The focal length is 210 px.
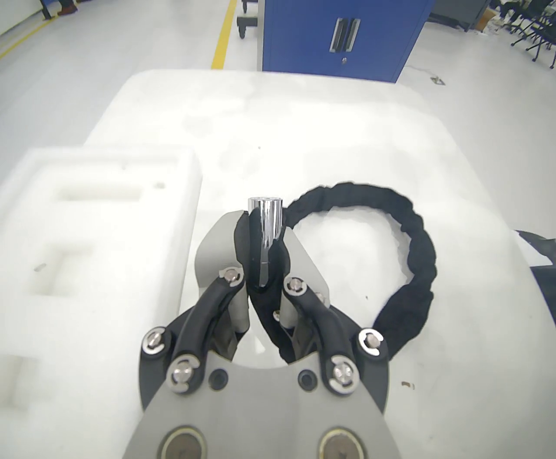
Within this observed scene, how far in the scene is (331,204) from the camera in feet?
0.814

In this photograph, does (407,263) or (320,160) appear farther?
(320,160)

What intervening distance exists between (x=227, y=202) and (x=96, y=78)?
2.139 meters

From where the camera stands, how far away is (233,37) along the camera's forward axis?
6.402 feet

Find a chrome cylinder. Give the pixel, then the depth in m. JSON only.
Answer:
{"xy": [266, 223], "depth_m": 0.110}

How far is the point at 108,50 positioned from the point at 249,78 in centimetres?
242.1

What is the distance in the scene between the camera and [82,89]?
1425 millimetres

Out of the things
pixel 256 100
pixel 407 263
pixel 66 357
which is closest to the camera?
pixel 66 357

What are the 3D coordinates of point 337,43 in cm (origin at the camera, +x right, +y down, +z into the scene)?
(28.3, -75.7, 78.4)

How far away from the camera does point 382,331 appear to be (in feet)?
0.587

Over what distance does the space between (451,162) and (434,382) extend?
1.039 ft

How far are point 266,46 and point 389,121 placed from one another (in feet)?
2.427

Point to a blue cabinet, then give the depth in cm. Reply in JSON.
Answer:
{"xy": [338, 35], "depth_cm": 75.9}

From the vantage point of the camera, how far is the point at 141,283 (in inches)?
6.61

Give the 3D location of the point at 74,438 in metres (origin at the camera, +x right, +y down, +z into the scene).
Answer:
(-0.125, 0.133, 0.114)

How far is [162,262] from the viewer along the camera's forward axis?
0.576 feet

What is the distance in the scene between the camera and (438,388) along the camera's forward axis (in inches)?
6.45

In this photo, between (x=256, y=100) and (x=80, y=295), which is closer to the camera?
(x=80, y=295)

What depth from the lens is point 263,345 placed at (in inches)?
6.96
